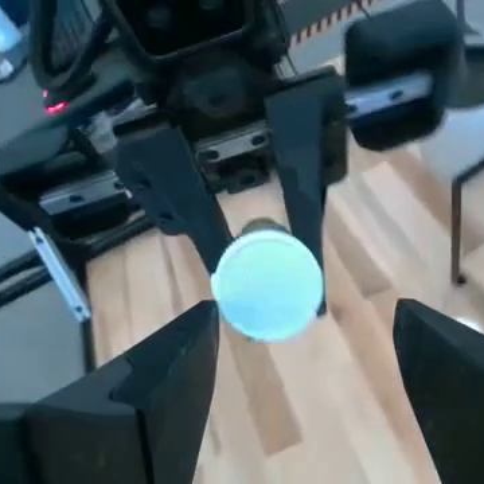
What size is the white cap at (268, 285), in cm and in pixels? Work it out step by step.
Actual span ~ 2.7 cm
Edges: (229, 246), (307, 324)
Span in the image = sqrt((307 - 229)**2 + (324 - 246)**2) = 110 px
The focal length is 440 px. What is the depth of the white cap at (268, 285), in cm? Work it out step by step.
Distance = focal length * actual span / span in the image = 440 * 2.7 / 110 = 10.8 cm
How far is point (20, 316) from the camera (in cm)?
174.4
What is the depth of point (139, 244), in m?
0.71
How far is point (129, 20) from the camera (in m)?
0.15
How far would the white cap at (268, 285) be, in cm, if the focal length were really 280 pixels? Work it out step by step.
Distance = focal length * actual span / span in the image = 280 * 2.7 / 110 = 6.9 cm
